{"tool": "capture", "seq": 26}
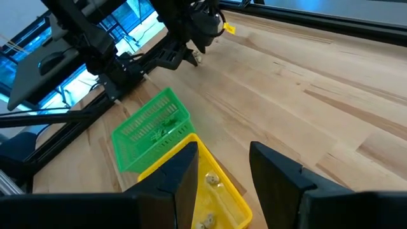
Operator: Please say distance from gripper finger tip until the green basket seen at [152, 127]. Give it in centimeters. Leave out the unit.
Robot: 35.4
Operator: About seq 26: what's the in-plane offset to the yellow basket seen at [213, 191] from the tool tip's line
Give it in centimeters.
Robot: left by 0.2, down by 16.1
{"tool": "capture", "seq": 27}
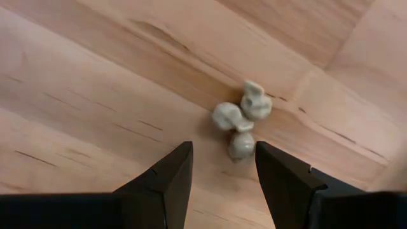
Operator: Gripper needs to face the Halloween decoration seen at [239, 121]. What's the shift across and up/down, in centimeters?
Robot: right by 0.5, up by 1.8
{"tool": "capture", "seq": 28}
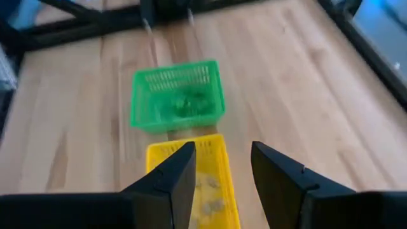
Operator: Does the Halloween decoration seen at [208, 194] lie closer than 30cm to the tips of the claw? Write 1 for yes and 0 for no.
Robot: 1
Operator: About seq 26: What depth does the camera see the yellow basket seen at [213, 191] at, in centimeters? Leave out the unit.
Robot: 31.0
